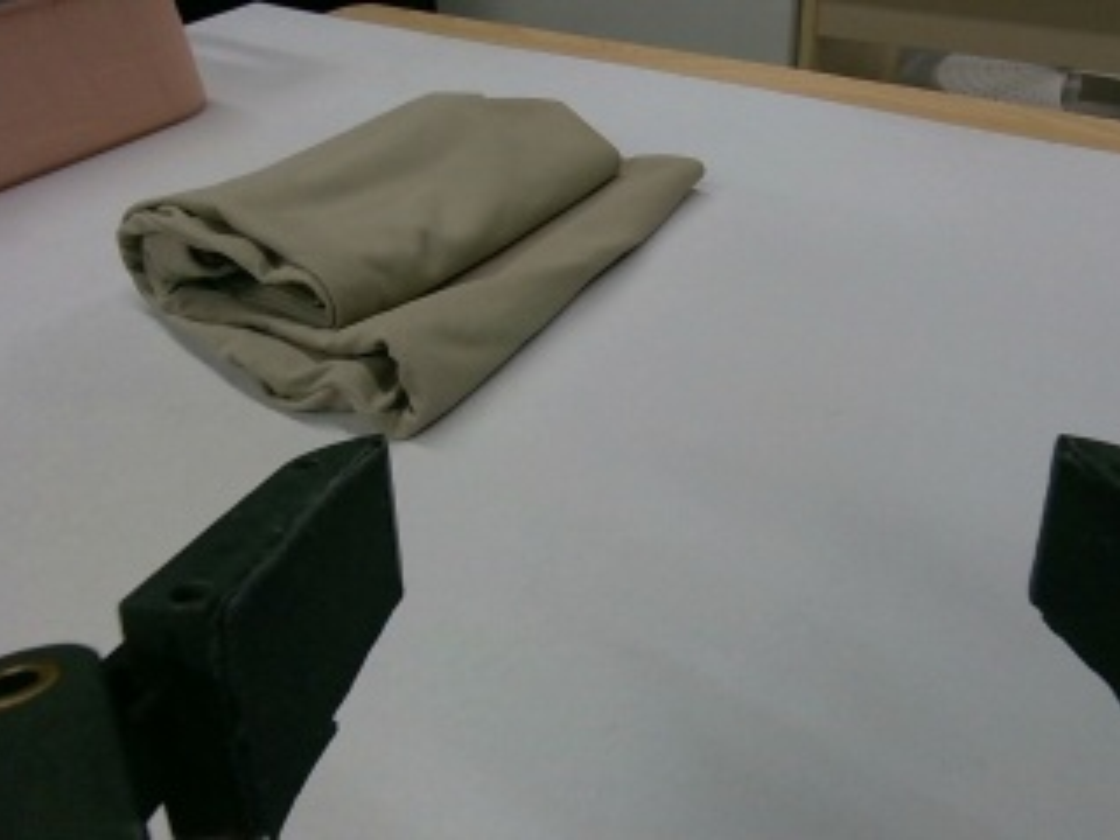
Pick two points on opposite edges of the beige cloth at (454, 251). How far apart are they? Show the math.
Physical size ≈ 19.8 cm
Edge pixels: (211, 343), (696, 161)
Size in pixels = √((696 - 211)² + (343 - 161)²) = 518 px
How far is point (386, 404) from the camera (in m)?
0.23
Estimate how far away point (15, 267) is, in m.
0.32
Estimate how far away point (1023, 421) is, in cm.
21.6
